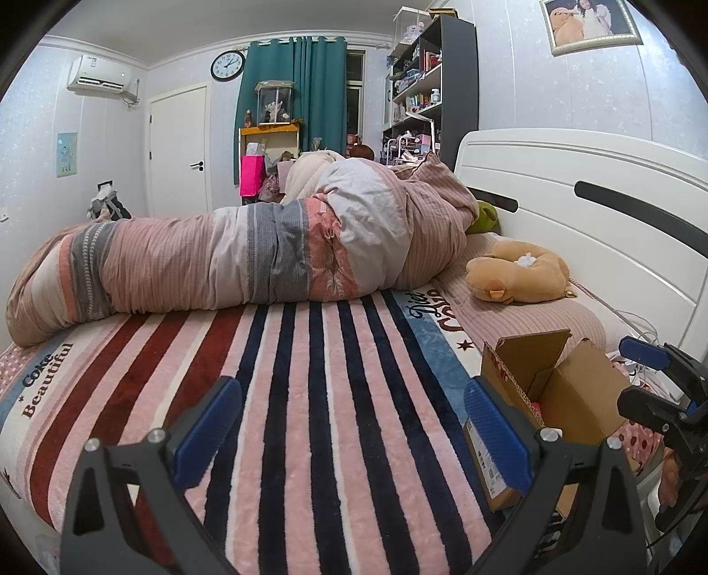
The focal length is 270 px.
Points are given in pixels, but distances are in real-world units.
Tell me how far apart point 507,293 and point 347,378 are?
39.1 centimetres

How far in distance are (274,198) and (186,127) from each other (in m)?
1.526

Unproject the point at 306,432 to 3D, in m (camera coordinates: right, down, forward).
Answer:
(-0.068, 0.194, 0.360)

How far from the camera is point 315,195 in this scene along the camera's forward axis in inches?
28.21

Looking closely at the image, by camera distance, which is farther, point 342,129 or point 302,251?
point 342,129

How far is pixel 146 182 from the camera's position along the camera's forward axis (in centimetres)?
237.5

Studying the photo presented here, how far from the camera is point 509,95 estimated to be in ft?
3.061

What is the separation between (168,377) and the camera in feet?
1.359

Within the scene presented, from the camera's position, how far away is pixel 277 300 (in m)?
0.675

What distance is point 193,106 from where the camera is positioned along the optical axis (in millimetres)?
2096

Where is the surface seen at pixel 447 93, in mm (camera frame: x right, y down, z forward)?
(539, -1185, 1162)

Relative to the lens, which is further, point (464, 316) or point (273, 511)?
point (464, 316)

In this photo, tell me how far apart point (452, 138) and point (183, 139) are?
2844mm

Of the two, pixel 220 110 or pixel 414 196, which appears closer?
pixel 414 196

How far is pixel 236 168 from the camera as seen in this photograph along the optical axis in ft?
8.214

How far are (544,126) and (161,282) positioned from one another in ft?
4.881

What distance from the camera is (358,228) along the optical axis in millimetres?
612
